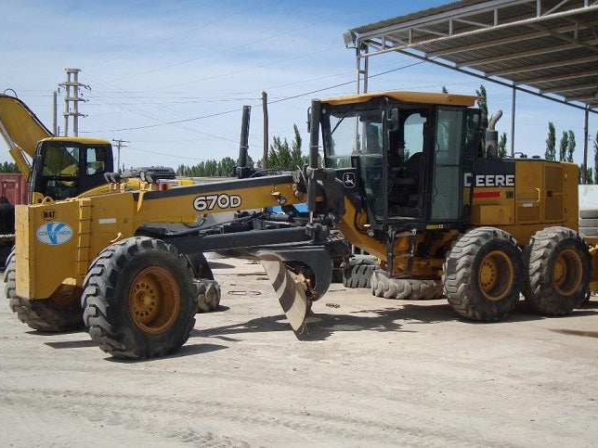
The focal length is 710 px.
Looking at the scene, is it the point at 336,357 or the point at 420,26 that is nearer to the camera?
the point at 336,357

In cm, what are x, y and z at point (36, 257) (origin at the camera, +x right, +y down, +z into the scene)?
(-286, 36, 775)

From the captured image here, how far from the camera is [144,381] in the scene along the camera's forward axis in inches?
265

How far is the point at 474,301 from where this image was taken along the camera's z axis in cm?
998

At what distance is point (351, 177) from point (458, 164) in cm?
170

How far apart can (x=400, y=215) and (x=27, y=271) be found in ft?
17.6

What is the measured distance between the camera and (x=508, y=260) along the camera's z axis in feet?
34.0

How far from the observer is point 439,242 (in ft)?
36.5

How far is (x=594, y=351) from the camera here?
842 cm

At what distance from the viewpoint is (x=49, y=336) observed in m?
8.88

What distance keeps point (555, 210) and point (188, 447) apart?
8.73 m

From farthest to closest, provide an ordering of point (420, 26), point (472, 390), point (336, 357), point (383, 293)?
point (420, 26) → point (383, 293) → point (336, 357) → point (472, 390)

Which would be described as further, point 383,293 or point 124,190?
point 383,293

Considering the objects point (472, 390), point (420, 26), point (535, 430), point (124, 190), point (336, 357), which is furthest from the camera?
point (420, 26)

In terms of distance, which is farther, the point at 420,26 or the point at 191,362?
the point at 420,26

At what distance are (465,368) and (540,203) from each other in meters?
5.10

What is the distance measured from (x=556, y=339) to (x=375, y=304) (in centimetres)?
347

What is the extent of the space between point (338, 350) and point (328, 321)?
1.97m

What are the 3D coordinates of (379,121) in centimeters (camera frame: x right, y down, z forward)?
(116, -149, 1022)

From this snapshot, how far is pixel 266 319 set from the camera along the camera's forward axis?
10361mm

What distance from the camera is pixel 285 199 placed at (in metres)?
9.92

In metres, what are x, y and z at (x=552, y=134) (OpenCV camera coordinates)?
(14.26, -5.02, 39.91)

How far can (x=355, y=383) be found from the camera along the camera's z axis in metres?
6.77
